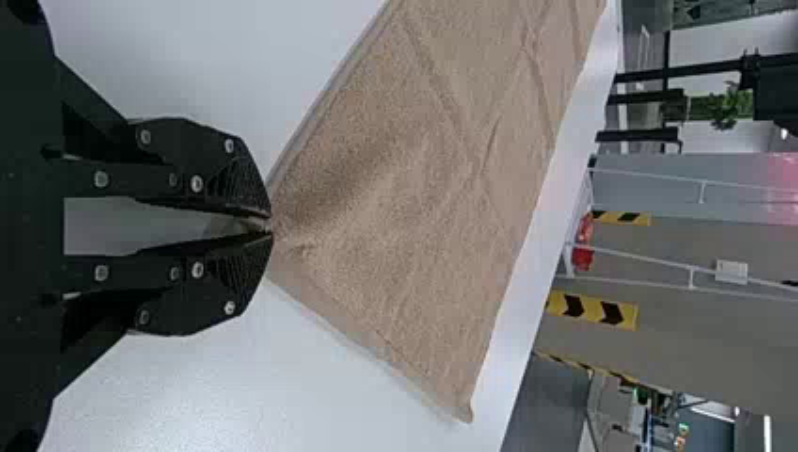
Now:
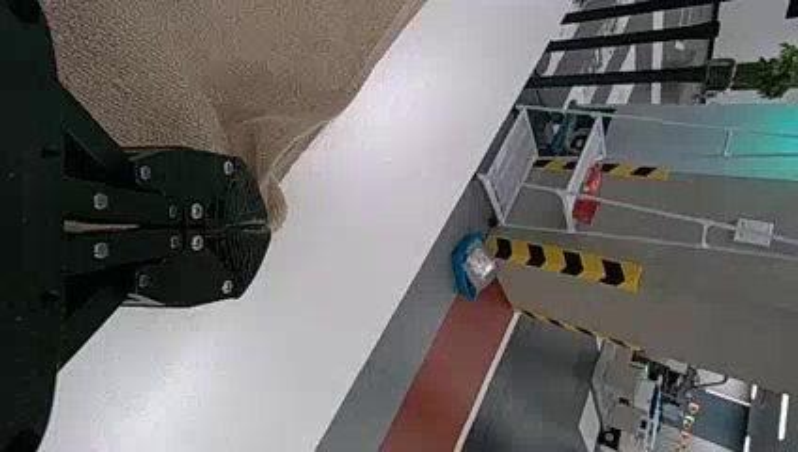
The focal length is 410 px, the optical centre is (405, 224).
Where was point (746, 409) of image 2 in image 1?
[731, 426]
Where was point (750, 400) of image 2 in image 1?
[734, 416]
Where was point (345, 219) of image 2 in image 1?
[499, 351]
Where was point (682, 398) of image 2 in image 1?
[671, 419]
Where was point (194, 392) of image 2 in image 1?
out of view
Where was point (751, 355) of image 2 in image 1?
[742, 383]
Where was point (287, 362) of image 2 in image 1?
out of view
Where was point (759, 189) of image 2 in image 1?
[732, 232]
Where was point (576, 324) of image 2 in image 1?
[579, 361]
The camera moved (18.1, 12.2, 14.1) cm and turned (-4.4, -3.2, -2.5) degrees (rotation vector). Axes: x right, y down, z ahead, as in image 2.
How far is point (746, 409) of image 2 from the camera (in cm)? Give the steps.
Match in image 1: (731, 426)
Lens distortion: small
Without the rotation = (731, 426) rotated by (4.4, 3.2, 2.5) degrees = (748, 411)
Shift in x = 748 - 746 = 2 px, too small to triangulate
Depth ≈ 1051.1 cm
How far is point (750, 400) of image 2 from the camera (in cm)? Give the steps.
Match in image 1: (734, 416)
Lens distortion: small
Without the rotation = (734, 416) rotated by (4.4, 3.2, 2.5) degrees = (753, 401)
Shift in x = 753 - 750 = 3 px, too small to triangulate
Depth ≈ 1043.0 cm
